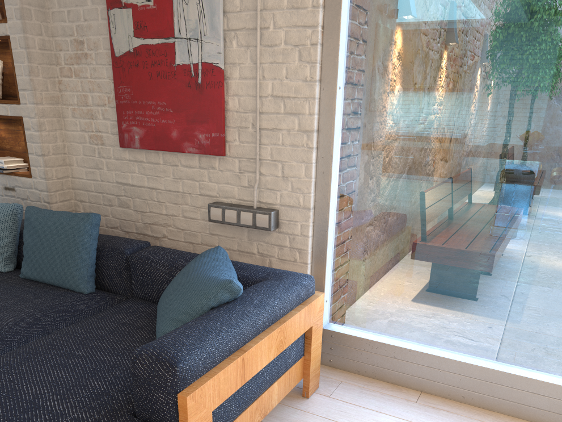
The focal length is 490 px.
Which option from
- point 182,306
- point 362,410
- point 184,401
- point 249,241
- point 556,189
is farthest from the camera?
point 249,241

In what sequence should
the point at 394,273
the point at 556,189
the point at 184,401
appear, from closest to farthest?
the point at 184,401 < the point at 556,189 < the point at 394,273

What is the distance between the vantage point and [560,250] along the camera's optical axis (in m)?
2.13

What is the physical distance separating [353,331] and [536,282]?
937 millimetres

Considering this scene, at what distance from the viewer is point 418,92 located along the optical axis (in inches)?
91.4

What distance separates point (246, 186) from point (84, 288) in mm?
1009

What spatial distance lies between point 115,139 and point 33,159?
23.2 inches

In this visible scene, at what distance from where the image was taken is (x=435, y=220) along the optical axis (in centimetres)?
236

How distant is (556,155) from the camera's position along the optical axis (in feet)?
6.87

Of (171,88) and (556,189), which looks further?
(171,88)

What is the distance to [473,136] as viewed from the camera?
224cm

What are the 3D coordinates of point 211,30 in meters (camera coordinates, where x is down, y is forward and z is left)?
(-0.87, 2.62, 0.34)

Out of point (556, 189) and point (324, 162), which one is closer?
point (556, 189)

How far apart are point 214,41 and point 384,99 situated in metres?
0.89

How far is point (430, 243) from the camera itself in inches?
94.0

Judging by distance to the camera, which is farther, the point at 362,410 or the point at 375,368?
the point at 375,368

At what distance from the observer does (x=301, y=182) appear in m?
2.56

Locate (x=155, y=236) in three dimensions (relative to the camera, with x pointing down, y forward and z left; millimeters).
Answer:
(160, 3097, 778)

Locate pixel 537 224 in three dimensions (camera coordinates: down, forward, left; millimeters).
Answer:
(60, 2158, -1112)

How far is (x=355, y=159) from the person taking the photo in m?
2.51

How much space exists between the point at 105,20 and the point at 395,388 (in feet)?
8.40

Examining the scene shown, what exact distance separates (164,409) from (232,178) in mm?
1495

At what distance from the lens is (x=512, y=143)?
217 cm
